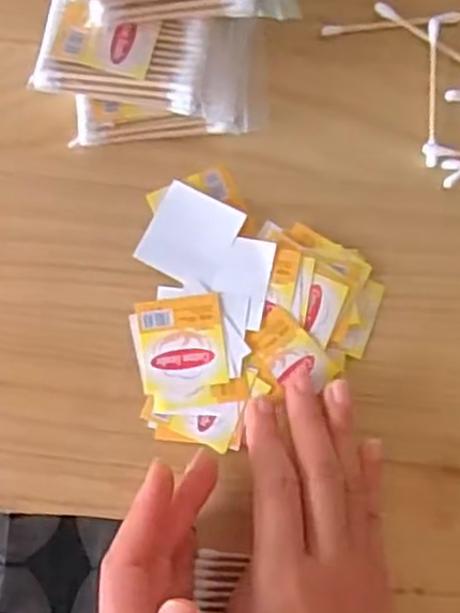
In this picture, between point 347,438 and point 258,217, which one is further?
point 258,217

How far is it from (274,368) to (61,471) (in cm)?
10.9

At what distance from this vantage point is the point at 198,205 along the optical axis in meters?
0.374

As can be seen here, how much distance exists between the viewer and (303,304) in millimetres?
372

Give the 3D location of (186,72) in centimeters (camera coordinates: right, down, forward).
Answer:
(-2.0, -10.1, 35.2)

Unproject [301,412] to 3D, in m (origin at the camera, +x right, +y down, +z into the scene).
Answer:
(0.031, 0.047, 0.342)

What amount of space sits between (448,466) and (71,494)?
17.5 cm

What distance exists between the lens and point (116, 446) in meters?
0.345

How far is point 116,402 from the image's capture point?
1.147ft

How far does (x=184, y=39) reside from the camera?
357 millimetres

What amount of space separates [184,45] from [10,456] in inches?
7.80

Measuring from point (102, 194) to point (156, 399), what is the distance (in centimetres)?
10.2

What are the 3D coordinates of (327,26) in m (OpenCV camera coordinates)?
(0.046, -0.136, 0.410)

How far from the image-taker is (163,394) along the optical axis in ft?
1.157

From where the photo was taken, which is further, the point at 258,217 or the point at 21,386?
the point at 258,217

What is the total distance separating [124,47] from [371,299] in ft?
0.532

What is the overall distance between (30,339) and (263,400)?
0.362 ft

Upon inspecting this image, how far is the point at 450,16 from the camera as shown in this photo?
0.425m

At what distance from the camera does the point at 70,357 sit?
1.149ft

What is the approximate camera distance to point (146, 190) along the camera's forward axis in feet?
1.225
